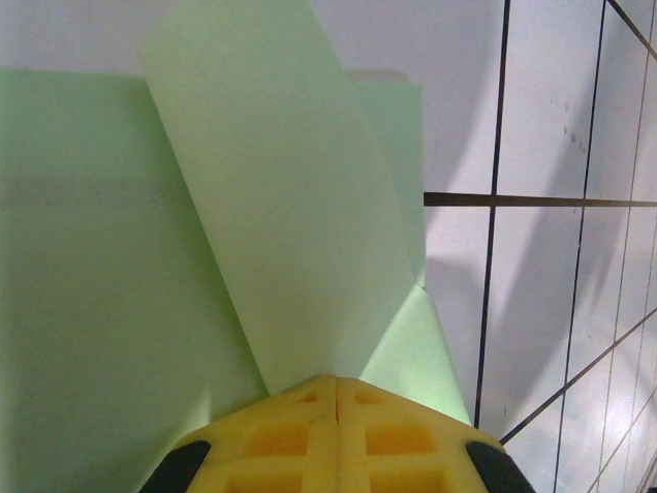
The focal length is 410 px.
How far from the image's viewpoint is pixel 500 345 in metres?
0.159

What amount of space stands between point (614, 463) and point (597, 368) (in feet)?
0.445

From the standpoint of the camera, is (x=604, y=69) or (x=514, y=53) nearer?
(x=514, y=53)

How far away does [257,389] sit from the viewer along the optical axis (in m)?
0.083

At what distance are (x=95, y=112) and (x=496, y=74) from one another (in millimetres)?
123

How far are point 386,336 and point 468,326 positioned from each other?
5.0cm

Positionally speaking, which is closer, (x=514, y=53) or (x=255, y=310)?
(x=255, y=310)

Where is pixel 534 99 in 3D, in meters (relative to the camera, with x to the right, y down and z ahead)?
(0.079, -0.056, 0.156)

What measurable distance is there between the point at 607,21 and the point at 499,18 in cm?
11.6

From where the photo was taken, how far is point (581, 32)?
0.594 feet

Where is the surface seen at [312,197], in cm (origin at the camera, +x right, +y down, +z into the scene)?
(-0.3, -1.0, 8.2)

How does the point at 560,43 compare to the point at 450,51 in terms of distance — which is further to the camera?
the point at 560,43

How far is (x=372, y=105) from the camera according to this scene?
9.6 centimetres

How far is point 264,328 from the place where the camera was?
0.078 m

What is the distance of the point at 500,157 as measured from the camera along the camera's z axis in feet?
0.466

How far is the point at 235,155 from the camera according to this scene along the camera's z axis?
0.070 m

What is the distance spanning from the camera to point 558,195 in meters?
0.183

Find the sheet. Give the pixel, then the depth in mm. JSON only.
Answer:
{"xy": [90, 289], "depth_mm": 60}
